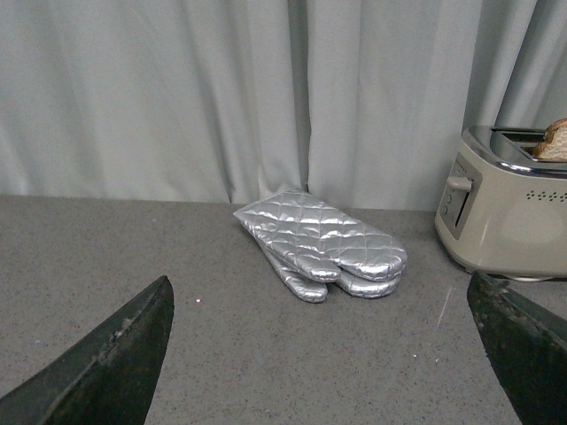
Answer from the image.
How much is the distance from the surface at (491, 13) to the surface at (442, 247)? 362 mm
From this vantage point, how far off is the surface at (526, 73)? 554 mm
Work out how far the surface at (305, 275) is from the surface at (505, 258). 291 mm
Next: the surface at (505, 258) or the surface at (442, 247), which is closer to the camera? the surface at (505, 258)
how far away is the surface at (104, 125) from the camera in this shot 621 mm
